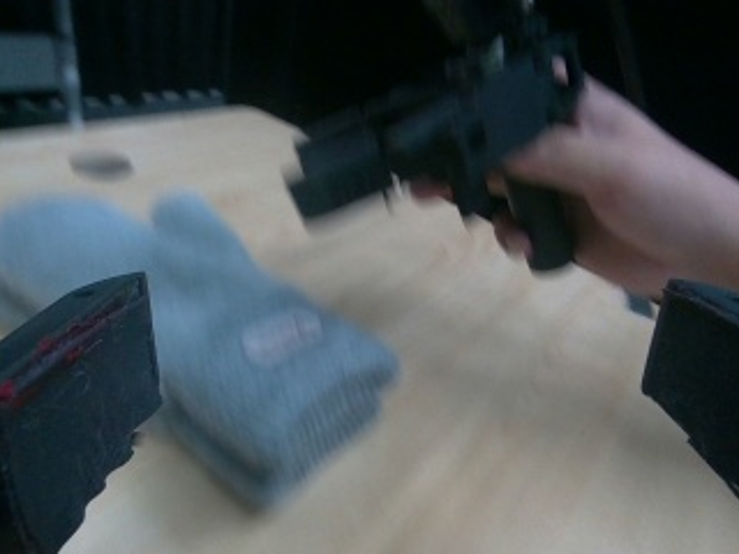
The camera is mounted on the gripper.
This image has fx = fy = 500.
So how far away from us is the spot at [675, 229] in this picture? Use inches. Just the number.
8.8
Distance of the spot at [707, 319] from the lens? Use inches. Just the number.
3.1
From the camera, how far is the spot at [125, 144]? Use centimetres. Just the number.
47.9
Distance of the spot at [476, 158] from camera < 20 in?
Yes
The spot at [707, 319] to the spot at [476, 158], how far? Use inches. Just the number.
5.1
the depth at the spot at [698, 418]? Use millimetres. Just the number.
82
